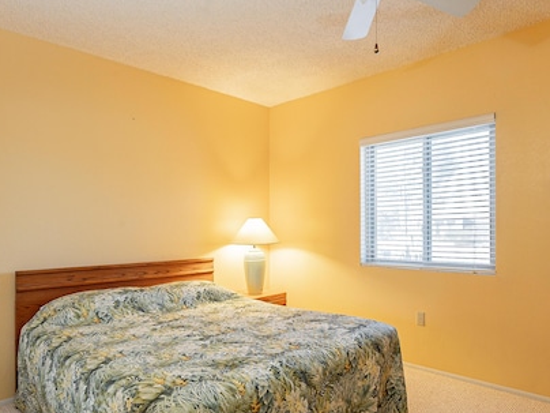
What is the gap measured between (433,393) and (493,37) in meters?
2.69

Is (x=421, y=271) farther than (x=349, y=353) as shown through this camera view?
Yes

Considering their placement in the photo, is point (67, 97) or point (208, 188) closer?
point (67, 97)

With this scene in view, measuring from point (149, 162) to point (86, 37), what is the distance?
1.06 metres

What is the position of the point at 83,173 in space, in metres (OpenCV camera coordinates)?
(-1.52, -0.25, 3.34)

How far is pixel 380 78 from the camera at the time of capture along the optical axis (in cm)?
364

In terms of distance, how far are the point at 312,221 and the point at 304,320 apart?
5.61ft

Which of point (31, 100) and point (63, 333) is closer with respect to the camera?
point (63, 333)

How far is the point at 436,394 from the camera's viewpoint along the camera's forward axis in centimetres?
275

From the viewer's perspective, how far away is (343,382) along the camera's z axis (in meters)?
2.00

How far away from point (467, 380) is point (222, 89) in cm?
349

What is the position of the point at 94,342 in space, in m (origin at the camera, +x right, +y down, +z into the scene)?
(-0.99, 0.76, 2.25)

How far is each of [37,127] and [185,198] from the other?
50.9 inches

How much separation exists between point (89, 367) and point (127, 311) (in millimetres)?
1082

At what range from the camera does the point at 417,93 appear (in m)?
3.36

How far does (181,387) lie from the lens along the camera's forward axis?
158cm

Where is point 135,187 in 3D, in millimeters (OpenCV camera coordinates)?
(-1206, -159, 3602)

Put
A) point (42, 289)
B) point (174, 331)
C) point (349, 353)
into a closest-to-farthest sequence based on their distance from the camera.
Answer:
point (349, 353) → point (174, 331) → point (42, 289)

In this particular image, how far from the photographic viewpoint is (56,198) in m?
3.21

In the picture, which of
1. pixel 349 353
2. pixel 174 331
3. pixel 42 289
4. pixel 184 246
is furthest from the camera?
pixel 184 246

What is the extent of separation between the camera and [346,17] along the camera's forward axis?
2.69 metres

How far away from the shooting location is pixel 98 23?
2.93 meters

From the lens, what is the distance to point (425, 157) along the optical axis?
3338 millimetres
